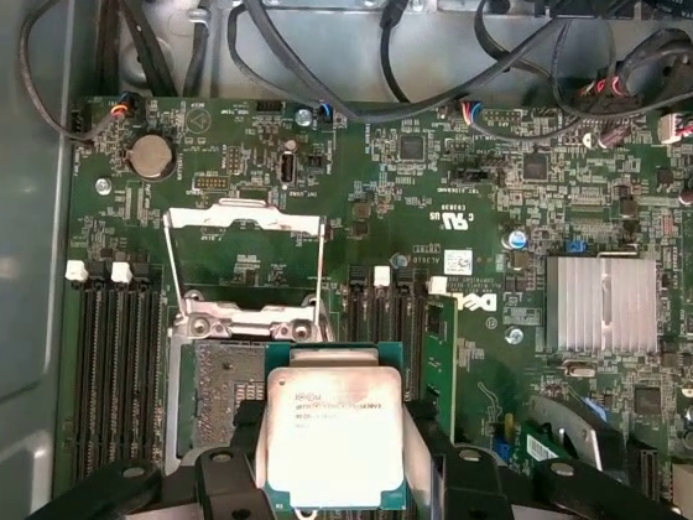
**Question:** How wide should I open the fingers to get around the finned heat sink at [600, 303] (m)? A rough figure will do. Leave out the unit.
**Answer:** 0.05

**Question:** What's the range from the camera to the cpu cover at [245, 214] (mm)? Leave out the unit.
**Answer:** 230

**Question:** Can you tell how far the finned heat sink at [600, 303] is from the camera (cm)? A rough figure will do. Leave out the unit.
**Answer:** 21

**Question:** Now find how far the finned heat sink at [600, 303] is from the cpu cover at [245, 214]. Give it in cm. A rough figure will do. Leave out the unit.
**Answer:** 16

